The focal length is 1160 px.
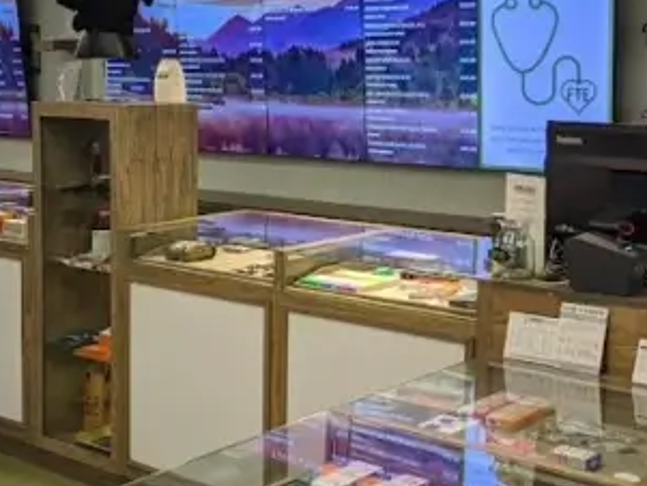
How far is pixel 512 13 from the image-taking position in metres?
6.04

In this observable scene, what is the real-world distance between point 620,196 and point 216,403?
73.2 inches

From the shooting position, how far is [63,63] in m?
7.95

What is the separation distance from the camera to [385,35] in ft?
21.3

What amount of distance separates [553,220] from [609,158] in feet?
0.81

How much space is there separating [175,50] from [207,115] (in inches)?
19.2

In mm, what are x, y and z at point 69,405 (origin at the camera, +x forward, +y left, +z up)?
(5217, 1155, -740)

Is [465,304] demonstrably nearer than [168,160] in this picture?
Yes

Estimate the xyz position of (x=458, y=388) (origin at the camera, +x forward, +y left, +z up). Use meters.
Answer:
(3.08, -0.35, -0.38)

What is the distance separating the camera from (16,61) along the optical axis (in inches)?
316

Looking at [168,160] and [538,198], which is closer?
[538,198]

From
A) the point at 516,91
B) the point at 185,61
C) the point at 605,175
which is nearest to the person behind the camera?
the point at 605,175

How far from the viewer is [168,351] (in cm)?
461

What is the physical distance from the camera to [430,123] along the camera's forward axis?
6448 millimetres

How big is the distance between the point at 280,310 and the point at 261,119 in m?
3.08

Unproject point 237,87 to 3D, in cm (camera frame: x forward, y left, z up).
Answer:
(721, 54, 98)

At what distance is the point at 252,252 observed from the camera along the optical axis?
15.5 ft

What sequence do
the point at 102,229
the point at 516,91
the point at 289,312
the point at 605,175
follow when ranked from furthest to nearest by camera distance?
1. the point at 516,91
2. the point at 102,229
3. the point at 289,312
4. the point at 605,175

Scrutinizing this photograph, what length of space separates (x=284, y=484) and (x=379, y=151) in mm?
4444

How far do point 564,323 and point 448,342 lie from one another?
72cm

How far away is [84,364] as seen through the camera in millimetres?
5259

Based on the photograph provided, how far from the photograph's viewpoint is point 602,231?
335 cm

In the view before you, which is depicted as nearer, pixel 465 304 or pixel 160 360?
pixel 465 304
